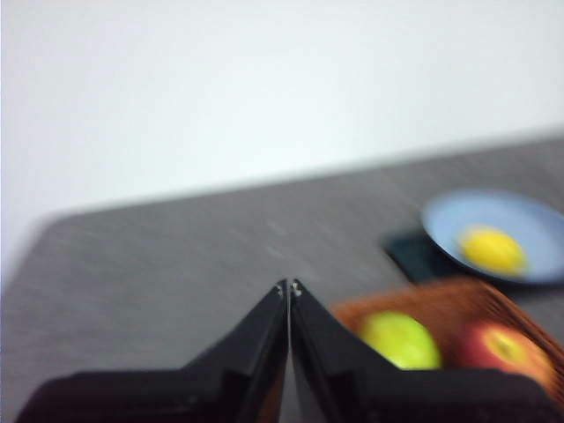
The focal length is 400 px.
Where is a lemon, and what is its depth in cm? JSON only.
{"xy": [486, 247], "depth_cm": 51.4}
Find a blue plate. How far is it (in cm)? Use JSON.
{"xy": [535, 225], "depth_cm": 62.0}
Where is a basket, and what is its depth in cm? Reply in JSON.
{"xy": [445, 304], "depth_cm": 43.8}
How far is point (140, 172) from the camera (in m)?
0.79
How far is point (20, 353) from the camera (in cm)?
48.0
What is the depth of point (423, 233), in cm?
63.3
